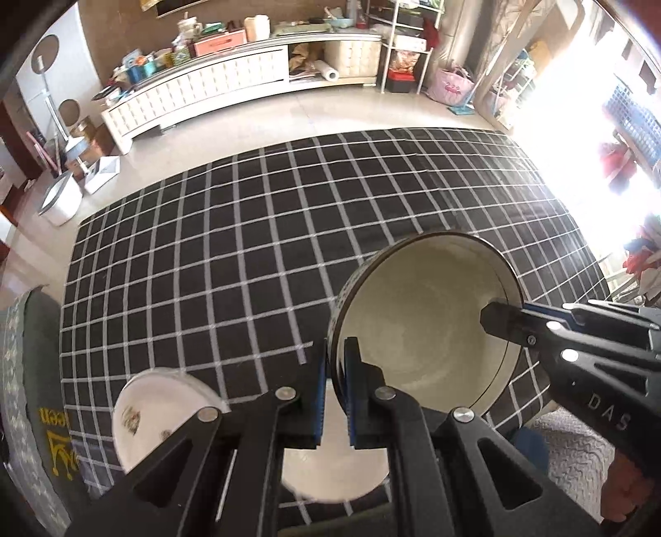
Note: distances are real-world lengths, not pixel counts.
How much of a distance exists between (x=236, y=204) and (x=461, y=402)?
1.258ft

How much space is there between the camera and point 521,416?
0.246 m

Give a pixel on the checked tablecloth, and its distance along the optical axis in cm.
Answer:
(247, 248), 33.7 cm

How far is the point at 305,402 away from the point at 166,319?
30.5 centimetres

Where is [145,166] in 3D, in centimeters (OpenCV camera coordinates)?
(-103.4, -60.4, 100.3)

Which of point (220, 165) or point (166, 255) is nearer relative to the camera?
point (166, 255)

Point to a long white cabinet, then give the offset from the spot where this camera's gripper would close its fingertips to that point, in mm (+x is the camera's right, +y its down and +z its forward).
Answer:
[214,87], offset (-682, -1112, 891)

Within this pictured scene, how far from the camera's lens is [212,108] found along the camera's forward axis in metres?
1.140

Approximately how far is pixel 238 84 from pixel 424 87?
1.270m

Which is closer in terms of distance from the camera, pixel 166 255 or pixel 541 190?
pixel 166 255

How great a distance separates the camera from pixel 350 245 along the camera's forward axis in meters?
0.345

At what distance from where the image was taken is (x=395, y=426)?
0.061 meters

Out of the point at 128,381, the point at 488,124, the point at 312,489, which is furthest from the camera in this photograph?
the point at 488,124

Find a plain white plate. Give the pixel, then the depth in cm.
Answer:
(330,475), 21.3 cm

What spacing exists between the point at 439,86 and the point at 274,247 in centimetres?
176.6

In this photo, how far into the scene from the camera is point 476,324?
136 mm

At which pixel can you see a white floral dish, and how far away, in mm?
(156, 417), 214 mm

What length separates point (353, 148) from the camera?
16.99 inches

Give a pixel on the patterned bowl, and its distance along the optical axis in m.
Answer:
(425, 322), 0.140 m

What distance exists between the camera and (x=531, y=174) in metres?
0.467

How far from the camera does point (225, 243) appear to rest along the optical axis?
33.8 centimetres

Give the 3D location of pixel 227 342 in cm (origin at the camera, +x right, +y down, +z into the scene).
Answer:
(-13.1, 8.0, 28.3)
